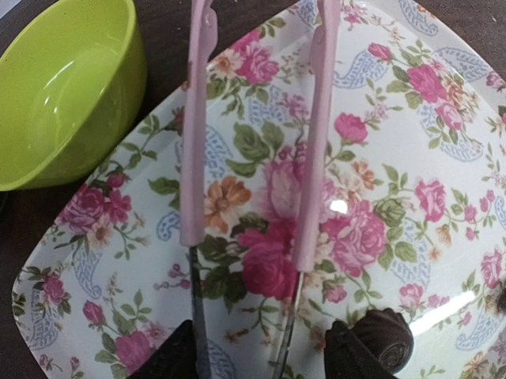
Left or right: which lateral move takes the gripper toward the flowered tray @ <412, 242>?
right
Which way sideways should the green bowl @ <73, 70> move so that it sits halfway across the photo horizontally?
right
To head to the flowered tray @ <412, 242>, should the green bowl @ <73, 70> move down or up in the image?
down
